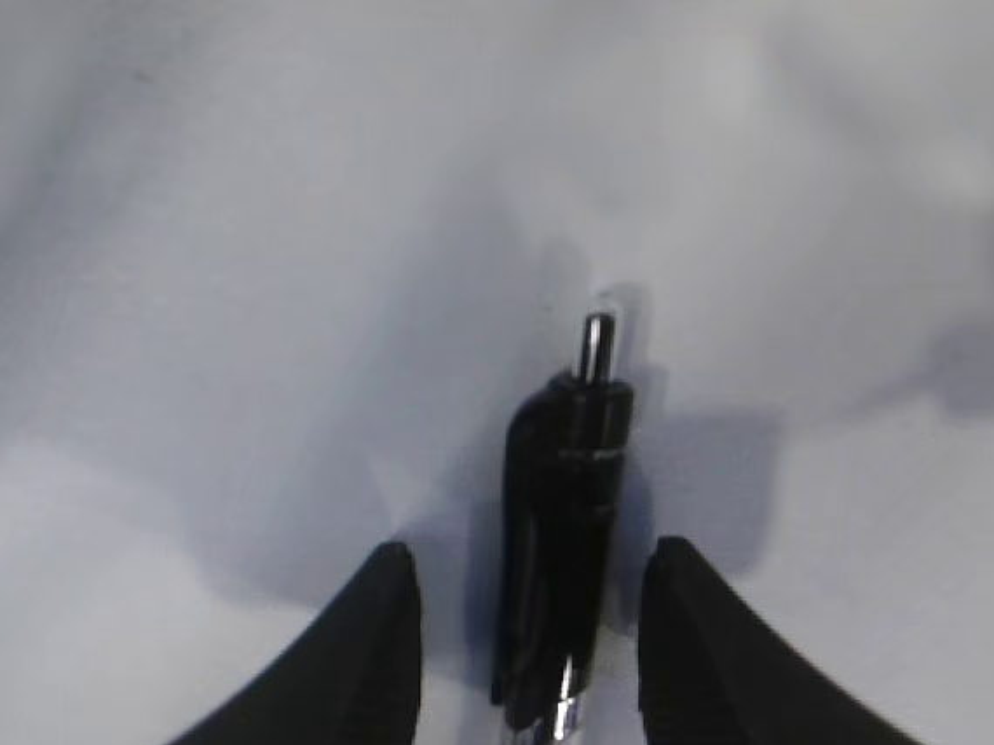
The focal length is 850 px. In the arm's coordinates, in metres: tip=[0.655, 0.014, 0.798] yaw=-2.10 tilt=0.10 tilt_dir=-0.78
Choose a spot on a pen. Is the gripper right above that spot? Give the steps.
Pen: pixel (562, 506)
Going straight down, the gripper lands at: (525, 565)
Gap right in the image ≈ 0.005 m
Gap up in the image ≈ 0.012 m
Image right, in the arm's axes = (cos(yaw), sin(yaw)) = (cos(-2.10), sin(-2.10)) = (-0.505, -0.863)
Image up, in the arm's axes = (-sin(yaw), cos(yaw)) = (0.863, -0.505)
Move = gap right × image right + gap up × image up = 0.005 × (-0.505, -0.863) + 0.012 × (0.863, -0.505) = (0.008, -0.010) m
Target = tip + move = (0.655, 0.014) + (0.008, -0.010) = (0.663, 0.004) m
Distance to move = √(0.008² + (-0.010)²) = 0.013 m
Lined up (within 0.02 m)? 0.013 < 0.02, so yes
